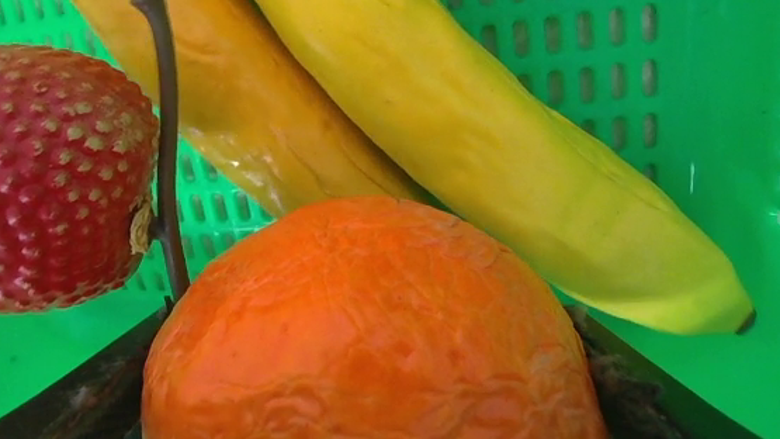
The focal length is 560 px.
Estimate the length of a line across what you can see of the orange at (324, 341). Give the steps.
True size ≈ 5.8 cm
Edges: (153, 341), (581, 341)
Apparent size = 581 − 153 = 428 px
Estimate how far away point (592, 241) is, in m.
0.099
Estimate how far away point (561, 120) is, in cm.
10.5
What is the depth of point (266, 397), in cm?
6.0
